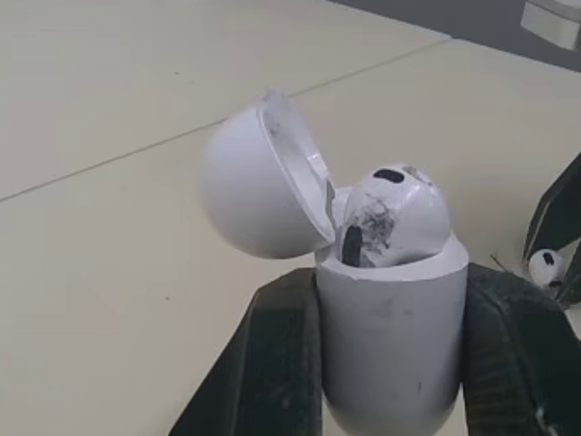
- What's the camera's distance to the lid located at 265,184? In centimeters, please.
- Roughly 8.1 centimeters.
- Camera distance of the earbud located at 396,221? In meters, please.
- 0.080 meters.
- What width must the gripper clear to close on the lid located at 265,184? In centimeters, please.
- About 1.6 centimeters across.
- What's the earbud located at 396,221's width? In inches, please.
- My estimate is 0.5 inches.
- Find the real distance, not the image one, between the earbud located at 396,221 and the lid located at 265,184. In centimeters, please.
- Best guess: 1.6 centimeters.
